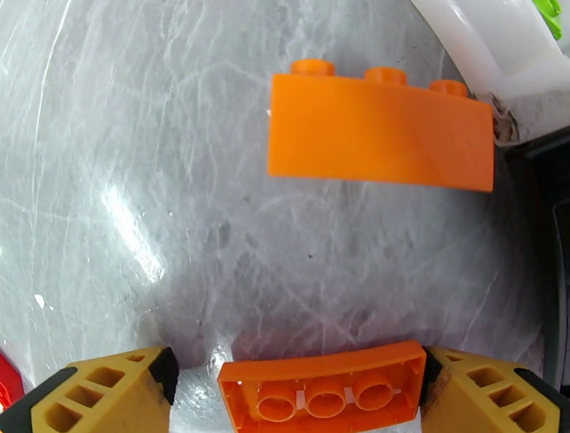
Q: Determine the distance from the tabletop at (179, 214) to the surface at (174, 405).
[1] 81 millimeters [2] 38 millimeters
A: [1]
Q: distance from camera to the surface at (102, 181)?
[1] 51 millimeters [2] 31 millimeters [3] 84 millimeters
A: [3]
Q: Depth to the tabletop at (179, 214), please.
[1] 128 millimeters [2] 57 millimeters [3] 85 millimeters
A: [3]
